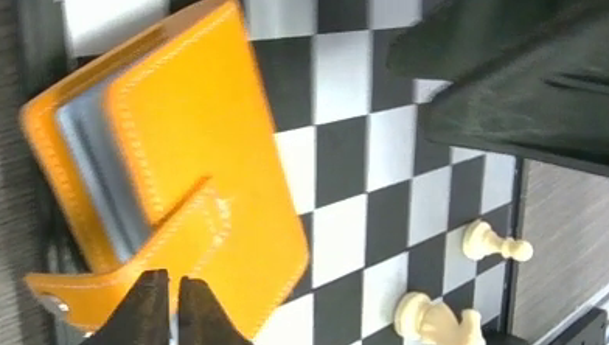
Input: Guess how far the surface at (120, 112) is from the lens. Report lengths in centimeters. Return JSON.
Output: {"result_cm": 16.5}
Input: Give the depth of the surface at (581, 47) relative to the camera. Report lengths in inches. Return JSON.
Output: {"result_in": 7.8}
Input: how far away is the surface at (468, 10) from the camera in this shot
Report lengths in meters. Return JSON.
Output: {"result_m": 0.255}
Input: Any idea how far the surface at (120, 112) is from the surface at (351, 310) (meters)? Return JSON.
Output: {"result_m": 0.184}
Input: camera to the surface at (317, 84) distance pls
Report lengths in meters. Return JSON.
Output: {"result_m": 0.275}
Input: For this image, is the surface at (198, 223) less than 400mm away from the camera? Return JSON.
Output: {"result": true}
